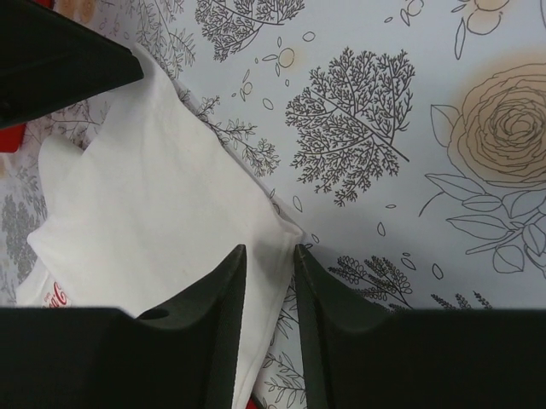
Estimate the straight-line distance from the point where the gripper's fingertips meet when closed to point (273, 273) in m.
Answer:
0.018

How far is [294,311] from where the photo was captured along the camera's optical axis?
0.156 meters

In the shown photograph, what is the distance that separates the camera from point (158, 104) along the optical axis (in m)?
0.216

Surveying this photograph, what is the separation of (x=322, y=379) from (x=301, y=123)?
11.3cm

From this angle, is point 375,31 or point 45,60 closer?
point 375,31

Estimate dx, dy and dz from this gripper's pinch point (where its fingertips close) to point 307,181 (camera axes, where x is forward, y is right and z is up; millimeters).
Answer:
(1, 17, 31)

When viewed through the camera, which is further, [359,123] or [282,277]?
[282,277]

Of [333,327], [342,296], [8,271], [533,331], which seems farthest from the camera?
[8,271]

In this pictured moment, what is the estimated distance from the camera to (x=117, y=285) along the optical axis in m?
0.240

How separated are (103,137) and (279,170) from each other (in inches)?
6.69

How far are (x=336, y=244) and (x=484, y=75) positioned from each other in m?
0.080

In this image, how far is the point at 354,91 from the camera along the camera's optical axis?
0.136 metres

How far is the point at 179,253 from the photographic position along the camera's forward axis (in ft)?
0.671

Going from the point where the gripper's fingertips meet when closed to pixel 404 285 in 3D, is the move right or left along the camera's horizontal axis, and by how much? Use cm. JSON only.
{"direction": "right", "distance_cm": 5.1}

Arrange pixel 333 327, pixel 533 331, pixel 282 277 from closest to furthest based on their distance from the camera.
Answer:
pixel 533 331 → pixel 333 327 → pixel 282 277

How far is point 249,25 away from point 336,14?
0.049 meters

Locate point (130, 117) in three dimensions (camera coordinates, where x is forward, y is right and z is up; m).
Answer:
(0.236, -0.101, 0.065)

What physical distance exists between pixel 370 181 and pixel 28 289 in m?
0.373

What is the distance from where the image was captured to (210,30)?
0.186m

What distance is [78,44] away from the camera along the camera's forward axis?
178mm

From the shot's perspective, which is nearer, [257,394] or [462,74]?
[462,74]

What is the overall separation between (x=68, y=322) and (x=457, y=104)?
12.6 cm

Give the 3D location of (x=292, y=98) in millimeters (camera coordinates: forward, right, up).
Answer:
(154, 9, 51)

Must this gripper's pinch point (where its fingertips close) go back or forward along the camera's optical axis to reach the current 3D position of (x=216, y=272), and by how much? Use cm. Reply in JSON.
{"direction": "back", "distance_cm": 4.0}

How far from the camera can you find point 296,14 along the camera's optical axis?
0.499 ft

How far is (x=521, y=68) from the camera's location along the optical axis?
0.339 ft

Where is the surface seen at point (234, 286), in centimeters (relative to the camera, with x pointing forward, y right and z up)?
(10.4, -1.2, -2.4)
